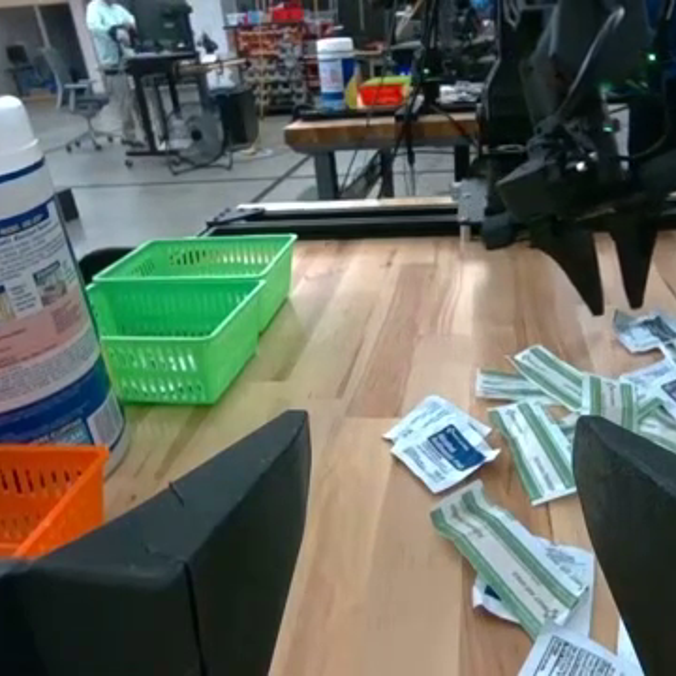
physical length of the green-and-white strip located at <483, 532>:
87 millimetres
